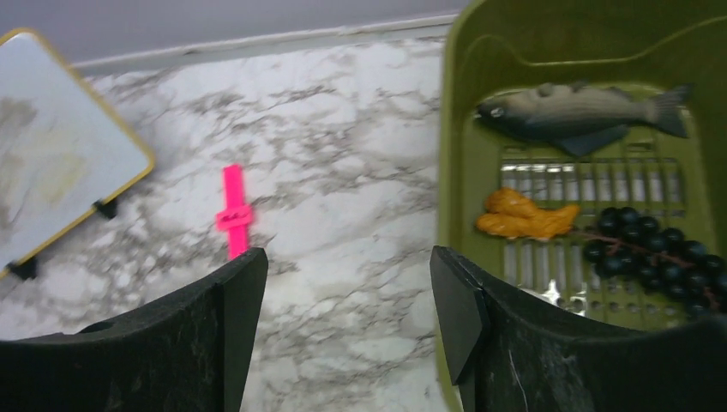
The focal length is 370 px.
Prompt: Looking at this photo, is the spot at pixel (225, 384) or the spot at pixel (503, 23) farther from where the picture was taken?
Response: the spot at pixel (503, 23)

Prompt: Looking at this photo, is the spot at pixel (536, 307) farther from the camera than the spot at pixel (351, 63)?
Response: nope

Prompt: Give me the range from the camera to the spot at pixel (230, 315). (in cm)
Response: 10.6 centimeters

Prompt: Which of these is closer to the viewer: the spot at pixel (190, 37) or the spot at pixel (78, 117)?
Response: the spot at pixel (78, 117)

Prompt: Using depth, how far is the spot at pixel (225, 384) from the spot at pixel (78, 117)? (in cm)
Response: 52.4 centimeters

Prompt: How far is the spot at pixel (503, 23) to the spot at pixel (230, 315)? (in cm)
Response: 36.5 centimeters

